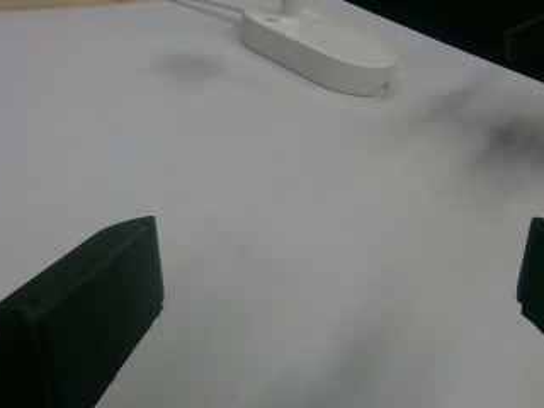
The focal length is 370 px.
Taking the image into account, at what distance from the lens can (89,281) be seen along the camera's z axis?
6.8 cm

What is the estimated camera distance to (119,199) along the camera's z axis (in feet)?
0.685

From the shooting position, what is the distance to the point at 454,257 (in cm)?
21.2

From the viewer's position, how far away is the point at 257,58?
1.218 feet

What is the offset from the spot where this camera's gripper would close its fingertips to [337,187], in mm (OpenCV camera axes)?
(24, -18, 131)

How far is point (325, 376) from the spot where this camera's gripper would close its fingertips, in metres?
0.076

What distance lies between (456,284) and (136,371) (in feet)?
0.538

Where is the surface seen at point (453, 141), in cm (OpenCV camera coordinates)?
(16.1, -5.5, 31.4)

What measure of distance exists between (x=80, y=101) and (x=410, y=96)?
295 mm

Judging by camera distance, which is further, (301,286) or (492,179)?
(492,179)

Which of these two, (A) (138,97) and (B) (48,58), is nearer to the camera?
(A) (138,97)

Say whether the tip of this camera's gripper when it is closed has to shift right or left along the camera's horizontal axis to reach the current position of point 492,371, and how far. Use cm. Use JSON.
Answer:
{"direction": "right", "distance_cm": 8.3}

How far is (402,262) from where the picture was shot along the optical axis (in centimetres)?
20.4

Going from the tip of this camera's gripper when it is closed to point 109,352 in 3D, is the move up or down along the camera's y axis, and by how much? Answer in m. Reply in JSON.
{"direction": "down", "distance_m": 0.021}

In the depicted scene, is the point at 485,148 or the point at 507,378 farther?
the point at 485,148

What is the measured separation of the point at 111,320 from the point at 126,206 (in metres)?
0.141

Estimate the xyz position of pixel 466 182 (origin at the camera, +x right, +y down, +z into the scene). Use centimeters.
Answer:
(15.0, -1.6, 27.1)

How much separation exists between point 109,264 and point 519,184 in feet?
1.026

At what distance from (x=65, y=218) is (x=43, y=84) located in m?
0.139

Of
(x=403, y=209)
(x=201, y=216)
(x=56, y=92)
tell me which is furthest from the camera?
(x=56, y=92)

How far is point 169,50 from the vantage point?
35.3 centimetres

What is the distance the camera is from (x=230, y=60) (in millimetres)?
359

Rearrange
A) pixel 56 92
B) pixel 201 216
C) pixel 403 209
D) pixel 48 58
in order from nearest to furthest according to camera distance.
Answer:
pixel 201 216 → pixel 403 209 → pixel 56 92 → pixel 48 58

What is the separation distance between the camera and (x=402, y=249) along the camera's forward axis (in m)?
0.212

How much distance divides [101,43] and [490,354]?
14.87 inches

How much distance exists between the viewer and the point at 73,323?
0.065 metres

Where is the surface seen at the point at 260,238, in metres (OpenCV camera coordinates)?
(-0.005, 0.019, 0.203)
